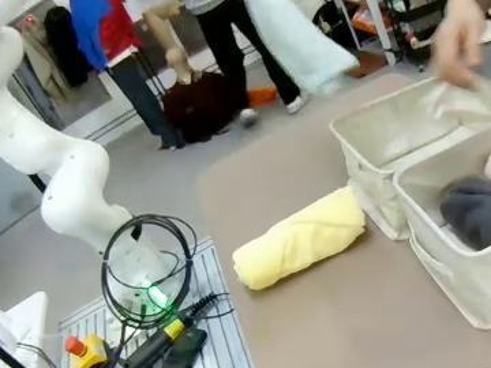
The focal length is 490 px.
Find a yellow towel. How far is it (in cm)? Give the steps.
Position in the image: (329, 225)
Endpoints: (237, 272), (362, 209)
Size in the image = √((362 - 237)² + (272 - 209)²) = 140 px
Actual size ≈ 22.0 cm
Distance = focal length × actual size / size in the image = 490 × 22.0 / 140 = 77.0 cm
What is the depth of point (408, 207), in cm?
64.9
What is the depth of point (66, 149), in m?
0.941
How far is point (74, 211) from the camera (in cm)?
92.0
